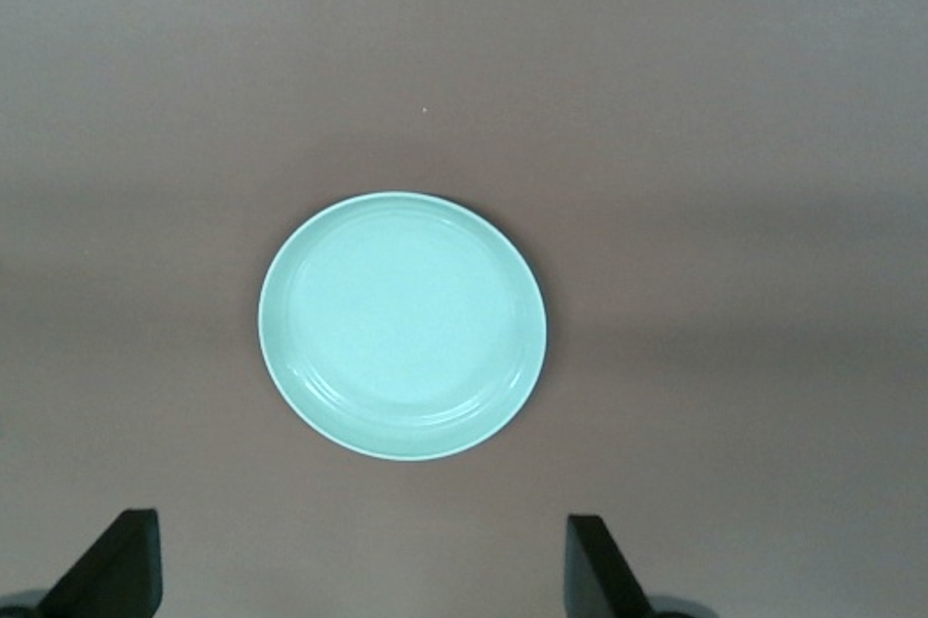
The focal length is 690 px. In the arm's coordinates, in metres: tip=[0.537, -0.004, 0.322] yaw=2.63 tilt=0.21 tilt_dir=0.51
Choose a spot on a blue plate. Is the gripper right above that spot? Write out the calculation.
Blue plate: at (404, 311)
Spot straight below the gripper: (445, 230)
Gap right in the image: about -0.029 m
Gap up in the image: about -0.060 m
Image right, in the arm's axes = (cos(yaw), sin(yaw)) = (cos(2.63), sin(2.63)) = (-0.872, 0.490)
Image up, in the arm's axes = (-sin(yaw), cos(yaw)) = (-0.490, -0.872)
Move = gap right * image right + gap up * image up = -0.029 * (-0.872, 0.490) + (-0.060) * (-0.490, -0.872) = (0.055, 0.038) m
Target = tip + move = (0.537, -0.004) + (0.055, 0.038) = (0.592, 0.034) m
Length of the move = sqrt(0.055^2 + 0.038^2) = 0.067 m
Lined up (within 0.02 m)? 0.067 >= 0.02, so no
